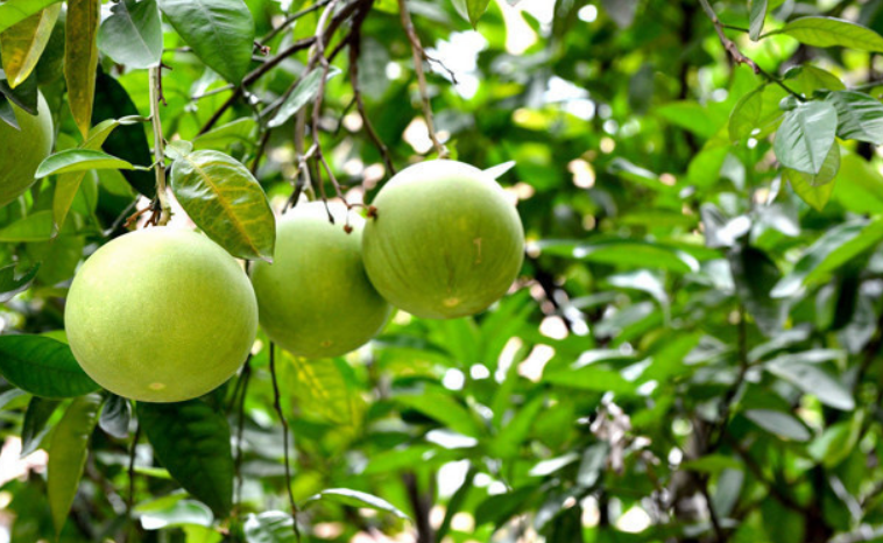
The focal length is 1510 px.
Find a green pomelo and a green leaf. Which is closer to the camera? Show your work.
Green pomelo: pixel (160, 316), depth ≈ 101.0 cm
Green leaf: pixel (624, 253), depth ≈ 162.5 cm
Depths: 101.0 < 162.5
Closer to the camera: green pomelo
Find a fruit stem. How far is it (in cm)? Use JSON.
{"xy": [159, 143], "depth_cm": 106.1}
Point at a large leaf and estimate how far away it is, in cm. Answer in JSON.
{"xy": [70, 455], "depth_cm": 128.0}
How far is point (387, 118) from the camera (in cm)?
192.5
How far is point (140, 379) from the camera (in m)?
1.031
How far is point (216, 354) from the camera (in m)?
1.038
